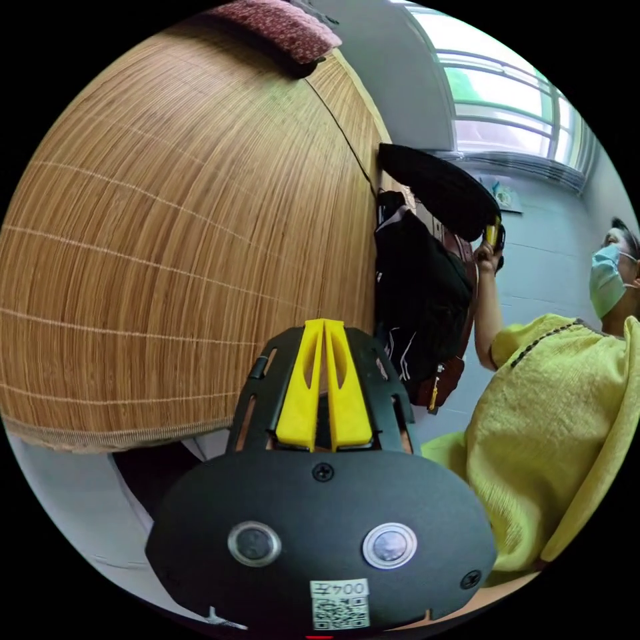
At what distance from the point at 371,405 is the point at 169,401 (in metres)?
0.216

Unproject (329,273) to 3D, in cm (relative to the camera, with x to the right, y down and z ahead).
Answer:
(1.6, -12.4, 43.2)

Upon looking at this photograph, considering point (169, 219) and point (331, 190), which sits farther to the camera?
point (331, 190)

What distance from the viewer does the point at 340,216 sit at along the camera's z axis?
1.490 ft

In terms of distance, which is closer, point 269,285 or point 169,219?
point 169,219

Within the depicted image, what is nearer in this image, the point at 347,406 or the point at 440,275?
the point at 347,406

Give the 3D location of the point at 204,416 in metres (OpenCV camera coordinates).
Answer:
(-0.151, 0.116, 0.197)

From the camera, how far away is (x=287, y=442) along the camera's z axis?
0.200 ft

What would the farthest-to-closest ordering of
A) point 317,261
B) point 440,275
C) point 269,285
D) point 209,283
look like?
1. point 440,275
2. point 317,261
3. point 269,285
4. point 209,283

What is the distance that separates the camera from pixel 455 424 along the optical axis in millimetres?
1375

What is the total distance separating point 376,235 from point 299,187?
51.3cm

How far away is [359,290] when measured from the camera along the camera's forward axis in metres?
0.608

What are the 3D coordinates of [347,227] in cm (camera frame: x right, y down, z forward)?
(7.3, -28.2, 49.4)

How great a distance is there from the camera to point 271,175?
0.245 m

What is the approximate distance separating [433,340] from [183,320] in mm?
896

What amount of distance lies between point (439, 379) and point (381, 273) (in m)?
1.267

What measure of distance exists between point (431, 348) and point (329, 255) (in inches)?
26.14

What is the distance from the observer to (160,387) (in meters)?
0.151

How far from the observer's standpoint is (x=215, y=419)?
0.210m

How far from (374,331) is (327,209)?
53.4cm

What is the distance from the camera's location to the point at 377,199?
703 mm

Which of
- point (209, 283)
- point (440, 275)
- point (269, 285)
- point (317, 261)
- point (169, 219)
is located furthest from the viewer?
point (440, 275)

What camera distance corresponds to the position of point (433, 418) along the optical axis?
149.2 cm
